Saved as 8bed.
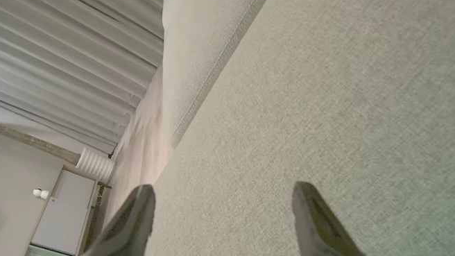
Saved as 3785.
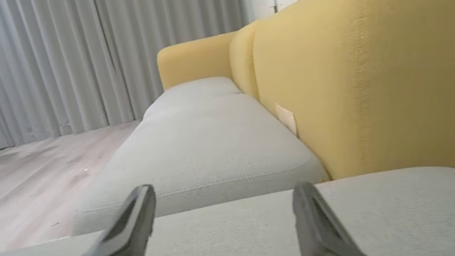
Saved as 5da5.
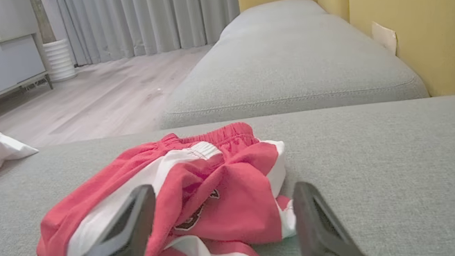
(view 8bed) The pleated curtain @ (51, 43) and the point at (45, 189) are 5.2 feet apart.
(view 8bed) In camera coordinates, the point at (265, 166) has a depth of 0.8 feet.
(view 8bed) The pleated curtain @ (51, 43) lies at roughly 12.2 feet from the camera.
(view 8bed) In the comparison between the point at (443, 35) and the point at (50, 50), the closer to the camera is the point at (443, 35).
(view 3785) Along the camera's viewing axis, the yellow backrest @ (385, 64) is 1.9 feet out.
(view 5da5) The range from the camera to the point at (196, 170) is 0.7 feet.
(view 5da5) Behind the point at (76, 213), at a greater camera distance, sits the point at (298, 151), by 0.5 feet.
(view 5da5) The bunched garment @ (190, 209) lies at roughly 0.7 feet from the camera.
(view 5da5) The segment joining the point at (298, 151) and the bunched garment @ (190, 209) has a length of 0.6 feet.
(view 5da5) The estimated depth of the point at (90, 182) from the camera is 0.8 feet.
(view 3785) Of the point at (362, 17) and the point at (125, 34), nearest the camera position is the point at (362, 17).
